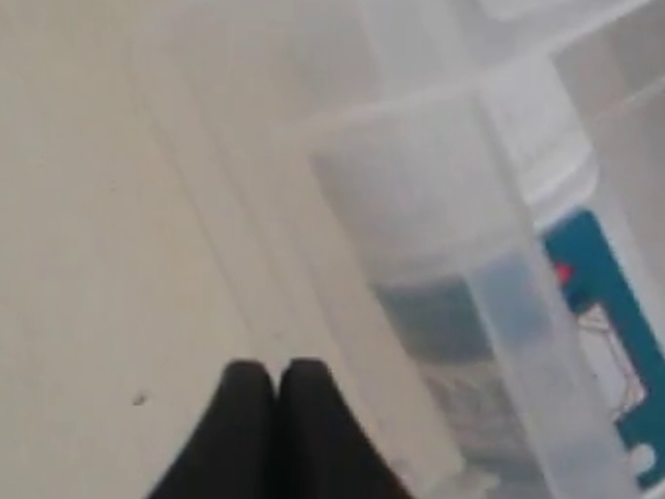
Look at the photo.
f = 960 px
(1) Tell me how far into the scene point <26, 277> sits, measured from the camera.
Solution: Approximately 26.8 centimetres.
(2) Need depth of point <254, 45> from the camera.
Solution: Approximately 31.8 centimetres.
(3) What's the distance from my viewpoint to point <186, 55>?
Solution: Approximately 30.4 centimetres.
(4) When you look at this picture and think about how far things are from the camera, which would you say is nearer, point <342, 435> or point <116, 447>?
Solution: Point <342, 435>.
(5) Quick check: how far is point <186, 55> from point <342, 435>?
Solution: Approximately 22.6 centimetres.
